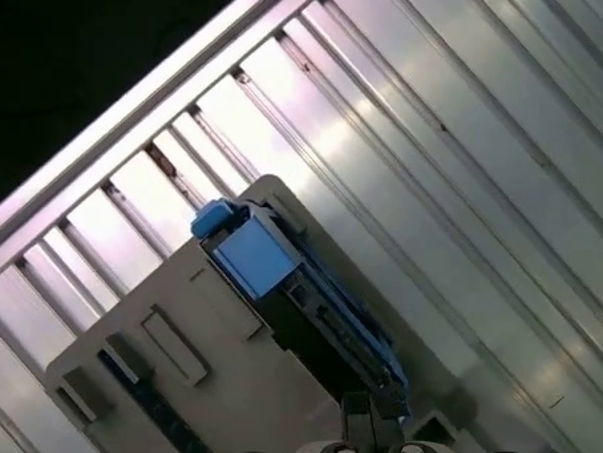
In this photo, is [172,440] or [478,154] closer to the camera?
[172,440]

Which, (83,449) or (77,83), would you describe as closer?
(83,449)

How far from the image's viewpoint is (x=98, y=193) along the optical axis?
375 mm

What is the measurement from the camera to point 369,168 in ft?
1.194

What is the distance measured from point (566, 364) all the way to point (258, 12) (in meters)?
0.329

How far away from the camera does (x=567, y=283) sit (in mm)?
357

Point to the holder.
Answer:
(179, 352)

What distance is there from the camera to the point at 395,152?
1.192 feet

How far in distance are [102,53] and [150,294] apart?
101.5 centimetres

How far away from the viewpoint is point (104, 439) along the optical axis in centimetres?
36.7

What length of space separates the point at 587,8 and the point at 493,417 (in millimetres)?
295

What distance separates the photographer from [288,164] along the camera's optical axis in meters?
0.367

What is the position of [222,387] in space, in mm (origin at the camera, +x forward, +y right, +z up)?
(360, -53, -108)

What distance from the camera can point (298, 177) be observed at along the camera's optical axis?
1.202ft

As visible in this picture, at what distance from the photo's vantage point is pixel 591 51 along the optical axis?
35.5 centimetres

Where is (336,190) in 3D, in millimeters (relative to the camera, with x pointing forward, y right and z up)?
(367, 25, 25)

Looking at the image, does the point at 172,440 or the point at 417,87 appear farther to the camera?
the point at 417,87

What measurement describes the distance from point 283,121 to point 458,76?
127 millimetres
